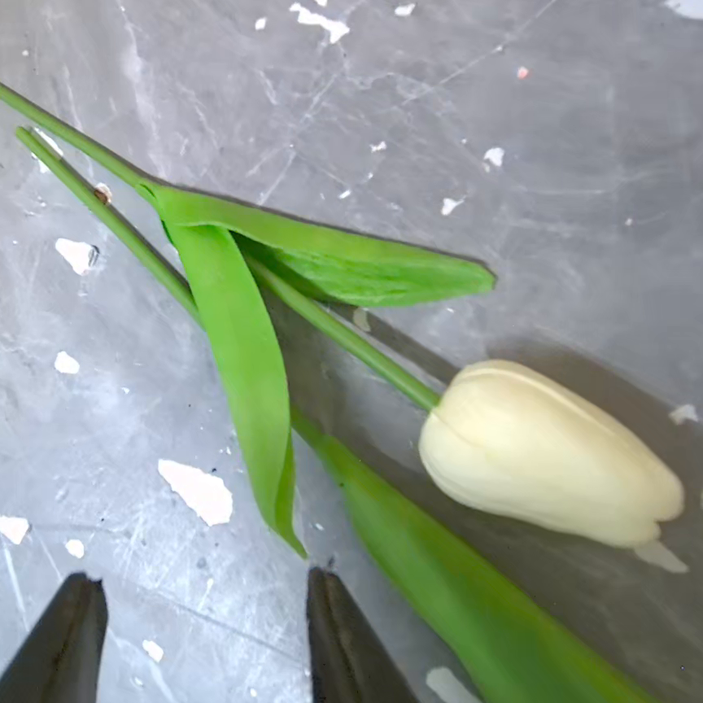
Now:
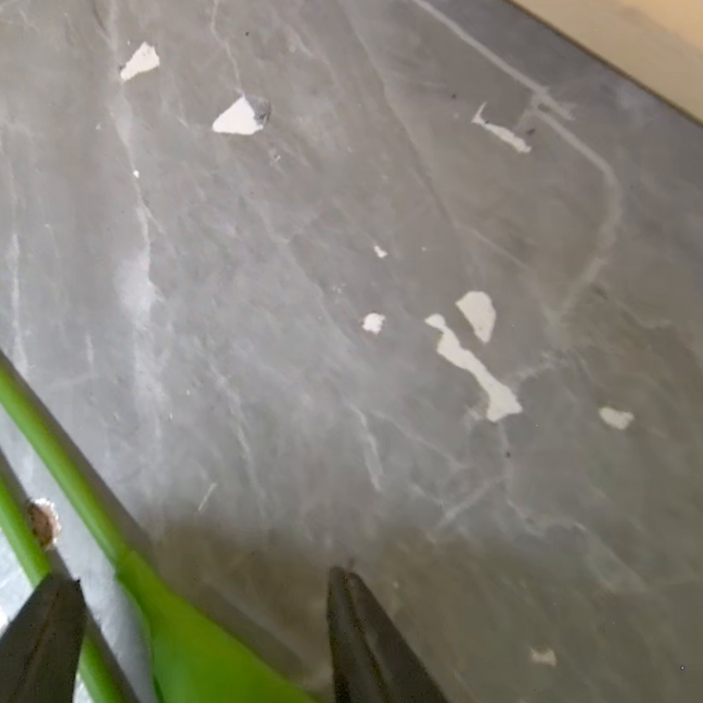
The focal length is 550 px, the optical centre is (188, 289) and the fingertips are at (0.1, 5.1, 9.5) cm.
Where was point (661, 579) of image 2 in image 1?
[441, 80]
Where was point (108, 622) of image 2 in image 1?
[143, 224]
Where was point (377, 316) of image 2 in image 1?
[262, 19]
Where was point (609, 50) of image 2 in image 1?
out of view
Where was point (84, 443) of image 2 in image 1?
[116, 148]
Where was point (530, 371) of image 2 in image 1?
[352, 8]
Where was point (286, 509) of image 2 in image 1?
[227, 134]
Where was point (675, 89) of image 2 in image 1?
out of view
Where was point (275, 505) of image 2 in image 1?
[220, 135]
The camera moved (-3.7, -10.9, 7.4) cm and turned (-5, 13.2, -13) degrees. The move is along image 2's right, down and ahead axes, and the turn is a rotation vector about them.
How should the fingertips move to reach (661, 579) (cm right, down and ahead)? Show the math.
Same point in image 1: (441, 80)
Lens distortion: small, but non-square pixels can throw off triangulation
Depth by eye ≈ 10.1 cm
Right of the camera ≈ 8.7 cm
Down from the camera ≈ 5.0 cm
Offset = (right, down, depth) - fingertips = (8.7, 5.0, 10.1) - (0.1, 5.1, 9.5) = (8.6, -0.1, 0.6) cm
Between the fingers? no
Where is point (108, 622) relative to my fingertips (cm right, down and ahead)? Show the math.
Same point in image 1: (143, 224)
Lens distortion: small
With the camera's turn undone = (143, 224) rotated by (5, -13.2, 13) degrees = (33, 147)
Parallax in y = 147 - 622 = -475 px
Pixels from centre = 147 - 289 = -142 px
Depth = (focal length * move down - pixels from centre * move ahead) / parallax = (550 * (-10.9) - (-142) * 7.4) / (-475) = (-5995 - (-1050.8)) / (-475) = -4944.2 / (-475) = 10.4 cm
Right of the camera ≈ -1.5 cm
Down from the camera ≈ 5.9 cm
Offset = (right, down, depth) - fingertips = (-1.5, 5.9, 10.4) - (0.1, 5.1, 9.5) = (-1.6, 0.8, 0.9) cm
Between the fingers? maybe
